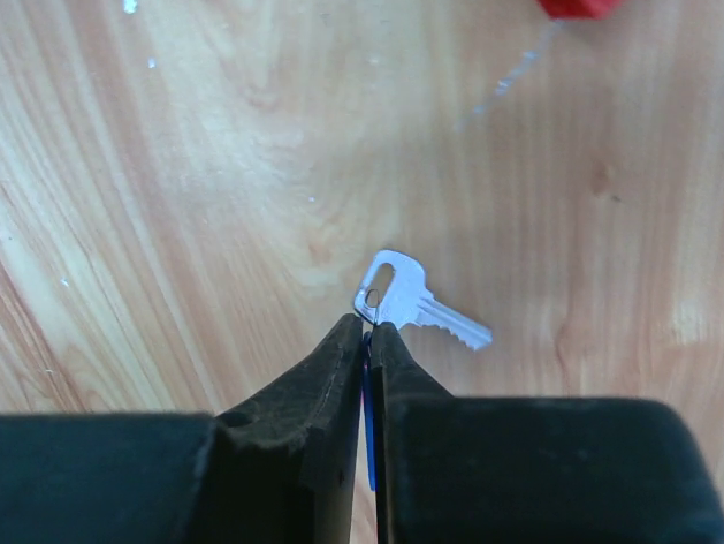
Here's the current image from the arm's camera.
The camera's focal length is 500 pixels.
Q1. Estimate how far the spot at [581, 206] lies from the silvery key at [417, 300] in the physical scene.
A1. 60 millimetres

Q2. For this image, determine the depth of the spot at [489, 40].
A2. 131 millimetres

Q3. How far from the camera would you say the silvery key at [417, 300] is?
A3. 166 millimetres

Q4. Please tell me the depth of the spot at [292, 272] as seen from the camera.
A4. 164 millimetres

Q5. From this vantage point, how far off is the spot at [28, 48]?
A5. 136 millimetres

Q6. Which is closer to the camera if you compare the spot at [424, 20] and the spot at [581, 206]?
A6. the spot at [424, 20]

